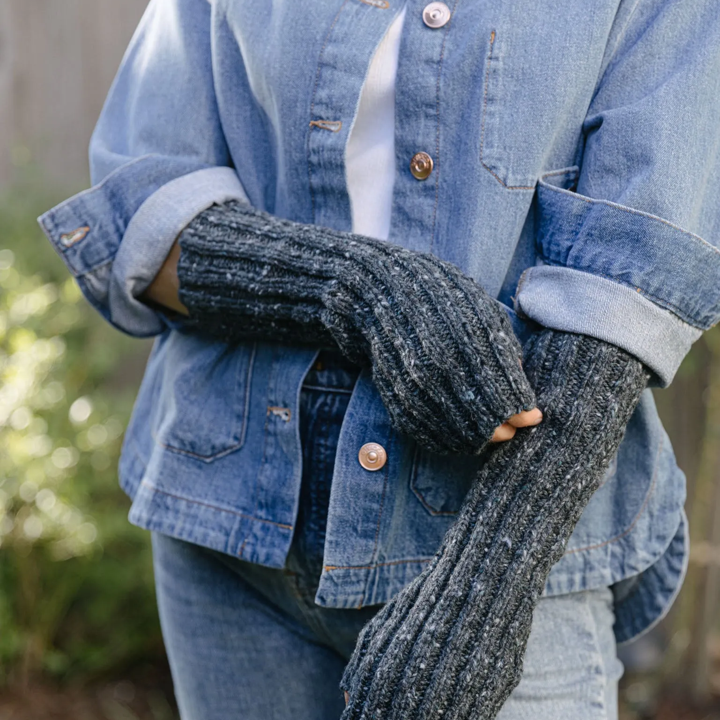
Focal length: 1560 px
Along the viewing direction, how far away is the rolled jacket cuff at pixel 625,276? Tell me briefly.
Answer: The z-distance from the camera to the rolled jacket cuff at pixel 625,276 is 992 mm.
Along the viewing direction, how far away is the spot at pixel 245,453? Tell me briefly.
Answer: The z-distance from the camera to the spot at pixel 245,453 is 1096 mm.
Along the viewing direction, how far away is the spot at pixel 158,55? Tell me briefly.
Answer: The z-distance from the camera to the spot at pixel 158,55 is 1151 mm.
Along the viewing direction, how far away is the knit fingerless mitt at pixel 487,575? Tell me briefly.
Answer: The z-distance from the camera to the knit fingerless mitt at pixel 487,575 is 953 mm.
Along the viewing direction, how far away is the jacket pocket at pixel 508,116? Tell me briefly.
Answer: The z-distance from the camera to the jacket pocket at pixel 508,116 is 1014 mm.
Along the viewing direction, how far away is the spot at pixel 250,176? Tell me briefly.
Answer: The z-distance from the camera to the spot at pixel 250,176 is 1133 mm.
